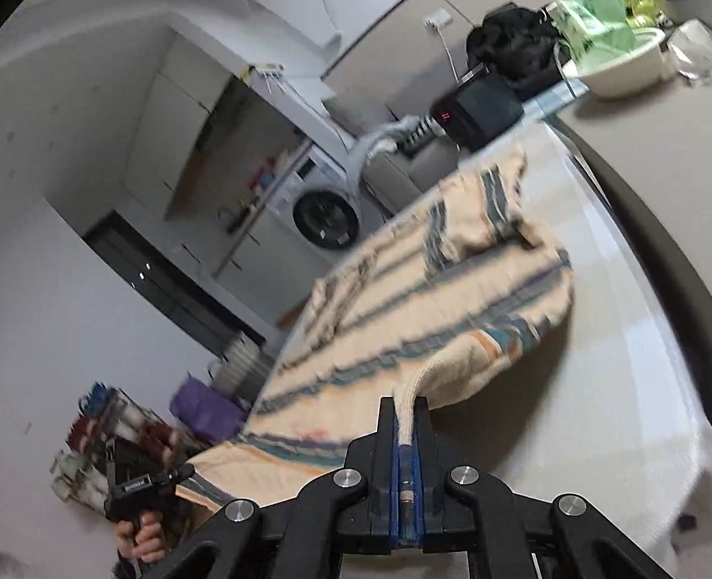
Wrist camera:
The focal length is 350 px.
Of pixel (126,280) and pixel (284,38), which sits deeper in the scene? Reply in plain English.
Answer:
pixel (126,280)
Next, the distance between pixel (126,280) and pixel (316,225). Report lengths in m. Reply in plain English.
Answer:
Best guess: 2.04 metres.
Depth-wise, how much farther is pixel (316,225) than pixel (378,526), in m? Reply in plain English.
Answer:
By about 2.59 metres.
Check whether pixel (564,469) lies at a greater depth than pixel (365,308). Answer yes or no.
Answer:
no
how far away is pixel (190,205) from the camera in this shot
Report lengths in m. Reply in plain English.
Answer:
Maybe 3.61 metres.
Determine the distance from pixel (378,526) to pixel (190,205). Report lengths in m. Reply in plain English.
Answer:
About 4.18 metres, straight-line.
